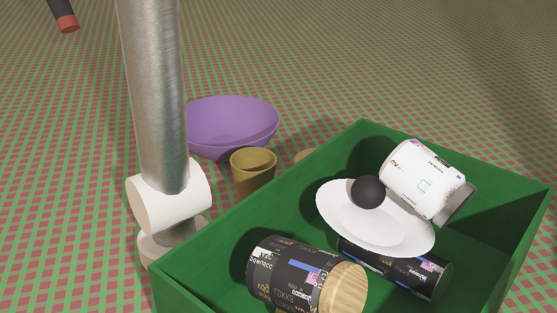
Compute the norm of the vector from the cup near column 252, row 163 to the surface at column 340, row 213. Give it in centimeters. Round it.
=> 19 cm.
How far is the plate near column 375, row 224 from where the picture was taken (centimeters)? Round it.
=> 54 cm.
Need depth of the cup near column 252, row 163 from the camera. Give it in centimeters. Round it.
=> 68 cm.
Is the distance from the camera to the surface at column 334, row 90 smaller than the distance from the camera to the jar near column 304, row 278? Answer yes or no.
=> No.
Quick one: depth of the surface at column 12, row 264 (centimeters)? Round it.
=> 58 cm.
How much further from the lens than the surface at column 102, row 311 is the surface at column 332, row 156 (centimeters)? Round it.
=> 10 cm.
